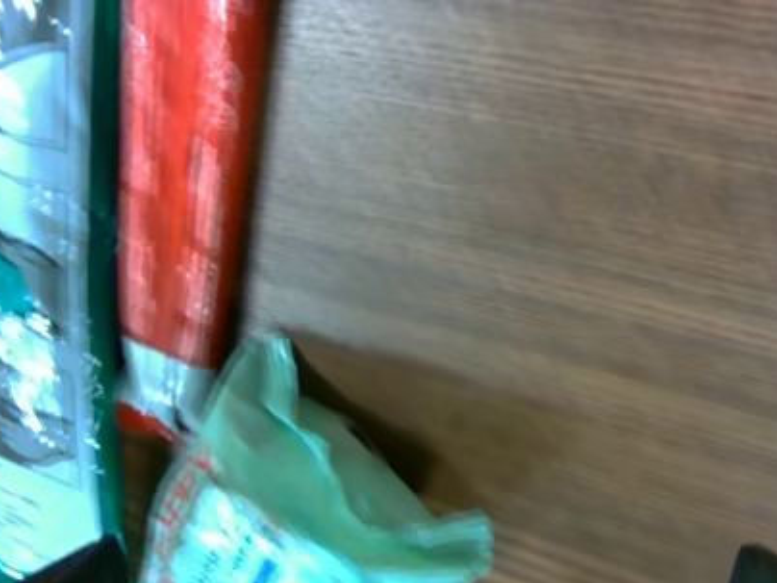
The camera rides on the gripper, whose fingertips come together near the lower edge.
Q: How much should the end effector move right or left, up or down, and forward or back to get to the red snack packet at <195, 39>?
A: 4.8 centimetres to the left, 7.5 centimetres up, 6.9 centimetres forward
